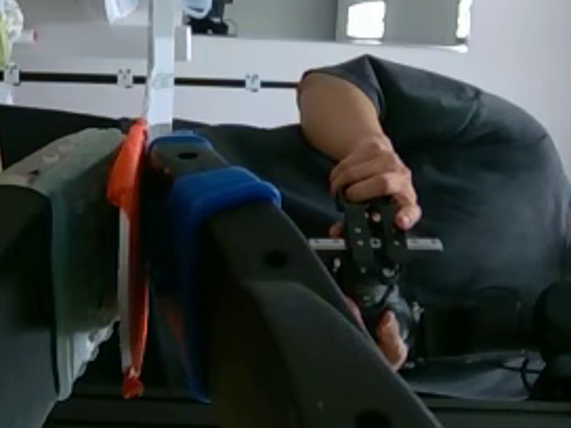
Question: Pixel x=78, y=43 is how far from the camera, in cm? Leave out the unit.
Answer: 232.3

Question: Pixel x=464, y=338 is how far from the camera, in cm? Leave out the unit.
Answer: 104.9

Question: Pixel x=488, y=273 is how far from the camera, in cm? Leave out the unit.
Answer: 110.7

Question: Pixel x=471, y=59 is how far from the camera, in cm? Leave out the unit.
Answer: 274.4

